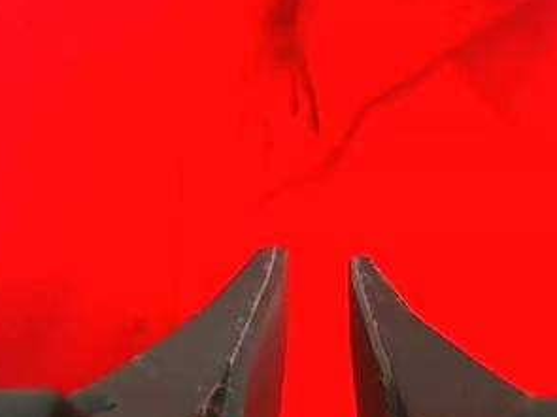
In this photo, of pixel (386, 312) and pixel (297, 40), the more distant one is pixel (297, 40).
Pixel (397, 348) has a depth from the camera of 9.4 cm.
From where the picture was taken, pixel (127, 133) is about 19.7 cm away.
